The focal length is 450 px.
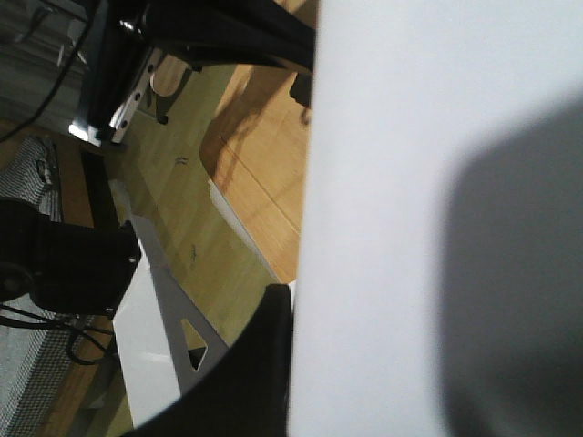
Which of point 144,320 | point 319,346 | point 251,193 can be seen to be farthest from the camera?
point 144,320

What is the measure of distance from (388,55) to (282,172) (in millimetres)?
297

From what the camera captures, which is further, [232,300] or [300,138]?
[232,300]

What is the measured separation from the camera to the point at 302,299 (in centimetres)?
8.2

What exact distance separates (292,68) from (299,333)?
0.149m

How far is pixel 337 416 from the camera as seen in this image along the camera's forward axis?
6.4 centimetres

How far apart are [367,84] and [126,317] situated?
47.3 centimetres

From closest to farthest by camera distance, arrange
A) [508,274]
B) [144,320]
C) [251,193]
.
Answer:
[508,274] < [251,193] < [144,320]

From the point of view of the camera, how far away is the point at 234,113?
446mm

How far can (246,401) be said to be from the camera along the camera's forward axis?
0.230ft

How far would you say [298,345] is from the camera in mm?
80

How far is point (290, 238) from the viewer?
1.100ft

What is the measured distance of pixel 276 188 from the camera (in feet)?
1.188

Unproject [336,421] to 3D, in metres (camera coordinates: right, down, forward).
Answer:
(0.006, 0.031, 0.064)

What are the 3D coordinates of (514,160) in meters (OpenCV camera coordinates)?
(0.023, -0.004, 0.048)

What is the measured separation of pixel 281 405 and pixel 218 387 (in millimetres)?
11

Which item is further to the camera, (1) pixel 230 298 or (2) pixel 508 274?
(1) pixel 230 298

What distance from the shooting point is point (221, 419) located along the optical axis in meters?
0.065

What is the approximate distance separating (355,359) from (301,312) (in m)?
0.019

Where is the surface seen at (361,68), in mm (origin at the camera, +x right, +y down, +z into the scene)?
(11, -21, 70)

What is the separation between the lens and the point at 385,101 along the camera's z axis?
0.064 metres

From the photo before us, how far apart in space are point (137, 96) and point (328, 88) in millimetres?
166

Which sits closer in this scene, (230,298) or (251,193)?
(251,193)
